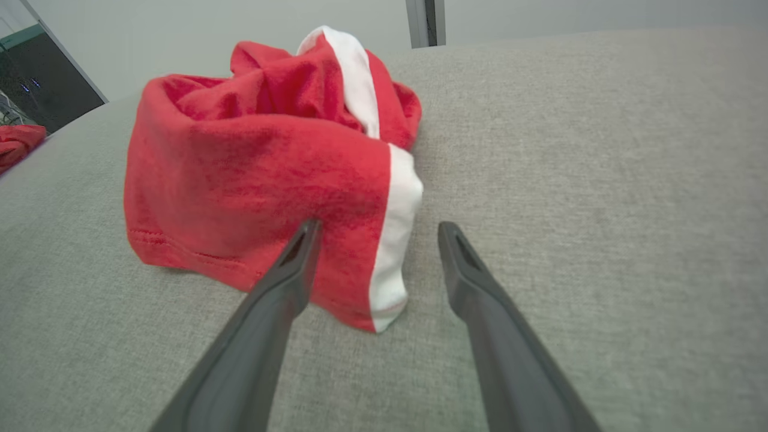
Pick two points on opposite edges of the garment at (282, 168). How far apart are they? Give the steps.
Physical size ≈ 14.2 cm
Endpoints: (245, 290), (326, 27)
Size in pixels = sqrt((326 - 245)^2 + (290 - 27)^2) = 275 px
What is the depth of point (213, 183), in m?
0.11
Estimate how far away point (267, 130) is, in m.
0.10
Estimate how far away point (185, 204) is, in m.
0.12
